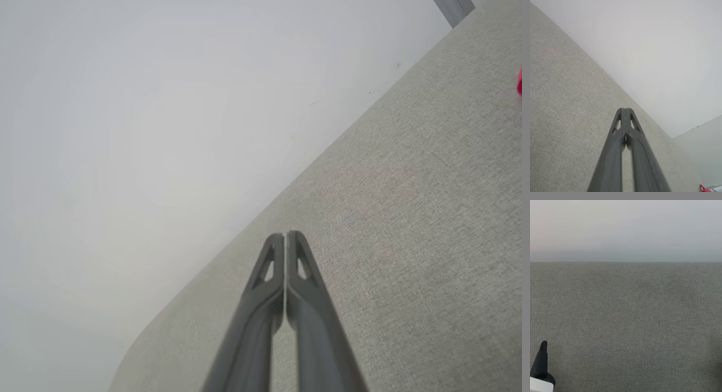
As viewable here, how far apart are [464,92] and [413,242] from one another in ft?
0.499

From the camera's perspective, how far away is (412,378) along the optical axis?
0.546 feet

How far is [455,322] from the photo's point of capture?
163 millimetres

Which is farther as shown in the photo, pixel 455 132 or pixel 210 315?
pixel 210 315

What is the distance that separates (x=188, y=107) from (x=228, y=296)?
0.289 meters

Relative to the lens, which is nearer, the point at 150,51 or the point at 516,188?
the point at 516,188

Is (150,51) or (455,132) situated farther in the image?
(150,51)

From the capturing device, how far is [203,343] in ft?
1.218

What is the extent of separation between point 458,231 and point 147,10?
18.29 inches

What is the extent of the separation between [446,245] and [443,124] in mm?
121

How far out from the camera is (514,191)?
0.559ft

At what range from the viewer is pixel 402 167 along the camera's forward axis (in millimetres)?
262

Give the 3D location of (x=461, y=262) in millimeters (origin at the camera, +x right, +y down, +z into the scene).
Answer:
(123, 41, 177)

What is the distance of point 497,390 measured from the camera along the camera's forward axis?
0.442ft

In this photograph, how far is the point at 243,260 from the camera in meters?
0.413

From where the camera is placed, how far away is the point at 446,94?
27.2cm

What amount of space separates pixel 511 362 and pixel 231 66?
17.74 inches

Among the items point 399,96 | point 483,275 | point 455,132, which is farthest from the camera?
point 399,96

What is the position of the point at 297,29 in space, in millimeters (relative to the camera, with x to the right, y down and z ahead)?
(54, -249, 438)

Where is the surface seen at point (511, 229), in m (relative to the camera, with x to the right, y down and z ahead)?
(0.144, 0.020, 0.163)

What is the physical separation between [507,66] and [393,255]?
0.185 m

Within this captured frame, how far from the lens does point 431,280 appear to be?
0.608 feet

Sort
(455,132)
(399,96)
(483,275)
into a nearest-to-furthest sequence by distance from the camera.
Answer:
(483,275)
(455,132)
(399,96)
